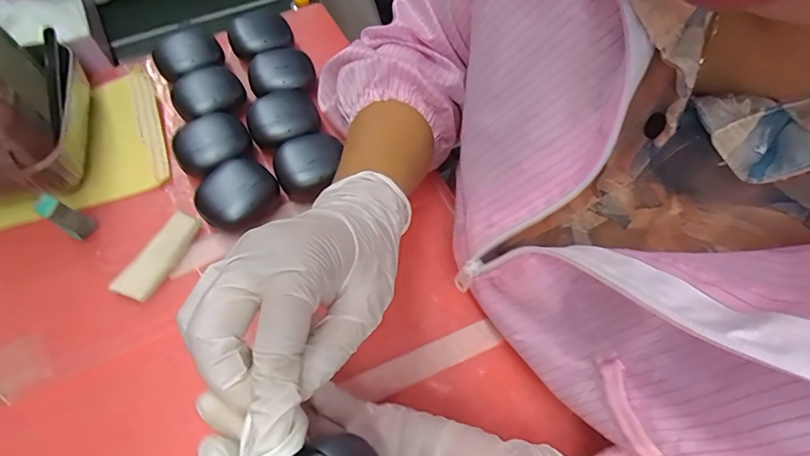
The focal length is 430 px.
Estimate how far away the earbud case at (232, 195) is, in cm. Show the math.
Opposite edges: (207, 221), (267, 169)
Physical span: about 6.0 cm
Span in the image = sqrt((267 - 207)^2 + (221 - 169)^2) = 79 px
Depth = focal length * physical span / span in the image = 430 * 6.0 / 79 = 32.7 cm
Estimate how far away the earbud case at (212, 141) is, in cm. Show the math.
Opposite edges: (176, 159), (242, 124)
Physical span: about 6.0 cm
Span in the image = sqrt((242 - 176)^2 + (159 - 124)^2) = 75 px
Depth = focal length * physical span / span in the image = 430 * 6.0 / 75 = 34.4 cm
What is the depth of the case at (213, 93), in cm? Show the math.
Opposite edges: (171, 98), (243, 86)
Physical span: about 6.3 cm
Span in the image = sqrt((243 - 171)^2 + (98 - 86)^2) = 73 px
Depth = focal length * physical span / span in the image = 430 * 6.3 / 73 = 37.1 cm
